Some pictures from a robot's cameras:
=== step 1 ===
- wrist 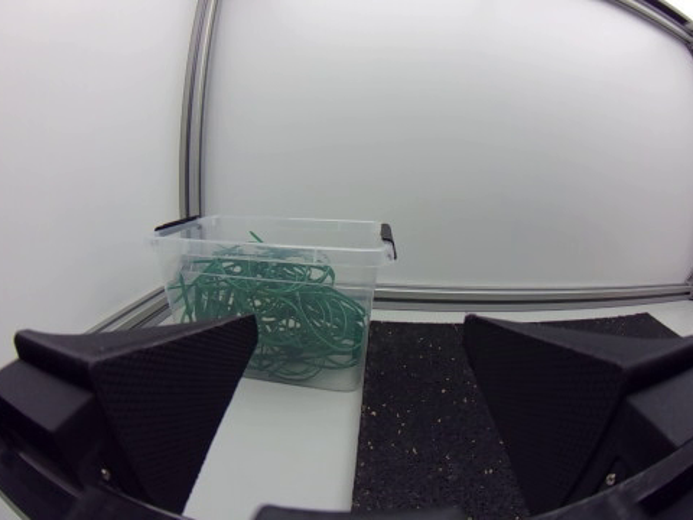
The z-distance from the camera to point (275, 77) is fifty-seven centimetres.
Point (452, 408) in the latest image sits thirty-one centimetres from the camera.
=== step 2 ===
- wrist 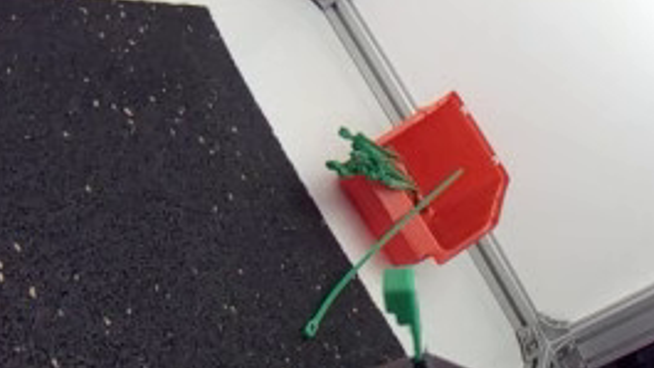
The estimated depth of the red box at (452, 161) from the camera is seventy-three centimetres.
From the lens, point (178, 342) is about thirty-two centimetres away.
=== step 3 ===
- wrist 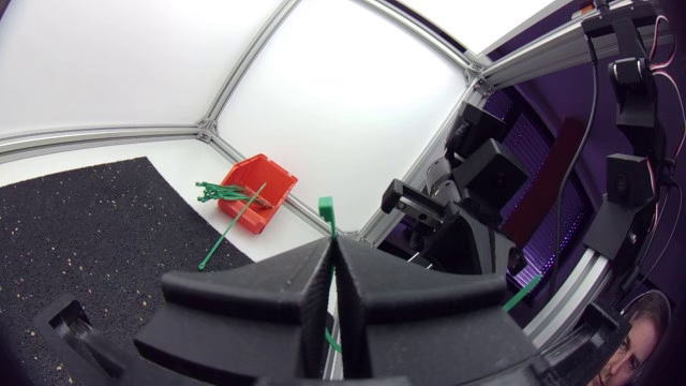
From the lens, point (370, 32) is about seventy-two centimetres away.
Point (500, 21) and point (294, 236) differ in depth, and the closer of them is point (500, 21).
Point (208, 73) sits sixty-eight centimetres from the camera.
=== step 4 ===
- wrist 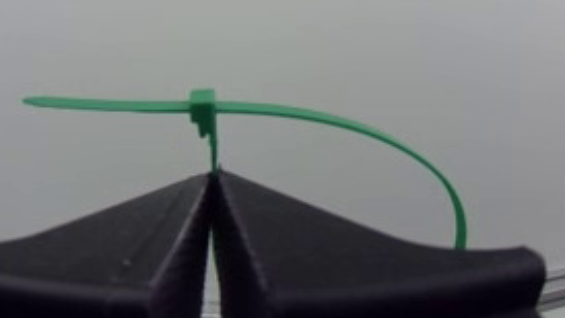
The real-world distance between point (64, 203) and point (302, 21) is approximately twenty-nine centimetres.
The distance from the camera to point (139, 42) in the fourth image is thirty-seven centimetres.
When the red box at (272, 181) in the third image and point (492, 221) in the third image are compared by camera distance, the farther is the red box at (272, 181) in the third image.
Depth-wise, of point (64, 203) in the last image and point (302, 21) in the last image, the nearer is point (302, 21) in the last image.
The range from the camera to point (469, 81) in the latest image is forty-two centimetres.
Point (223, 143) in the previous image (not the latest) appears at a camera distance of eighty-three centimetres.
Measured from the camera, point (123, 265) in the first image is forty-five centimetres away.
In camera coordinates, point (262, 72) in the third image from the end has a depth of sixty-one centimetres.
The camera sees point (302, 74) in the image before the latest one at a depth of seventy-eight centimetres.
